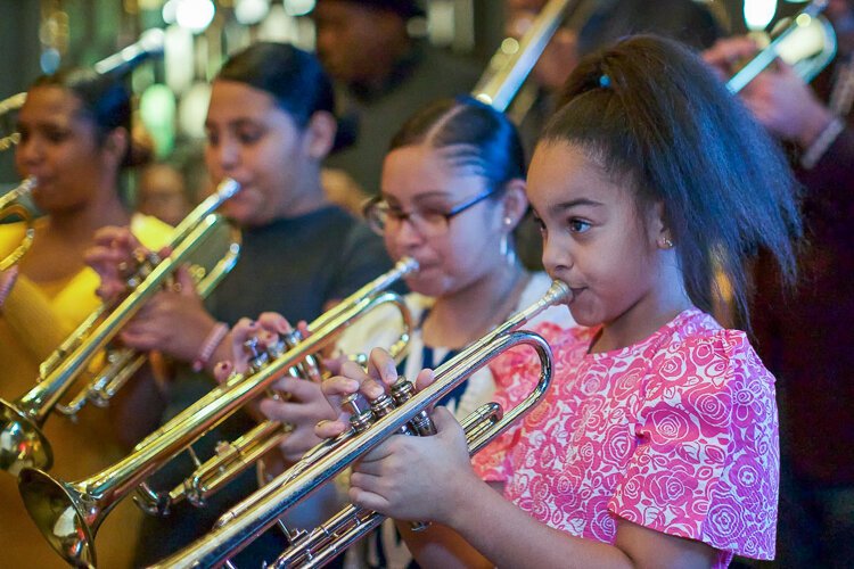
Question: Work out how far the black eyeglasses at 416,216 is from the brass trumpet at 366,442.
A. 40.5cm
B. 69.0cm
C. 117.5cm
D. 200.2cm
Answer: A. 40.5cm

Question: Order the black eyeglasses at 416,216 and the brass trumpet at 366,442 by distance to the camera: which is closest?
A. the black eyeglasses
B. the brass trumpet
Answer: B. the brass trumpet

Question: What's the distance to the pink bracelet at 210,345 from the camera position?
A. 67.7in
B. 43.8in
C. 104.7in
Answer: A. 67.7in

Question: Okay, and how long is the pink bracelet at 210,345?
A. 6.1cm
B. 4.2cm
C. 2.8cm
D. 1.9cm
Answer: A. 6.1cm

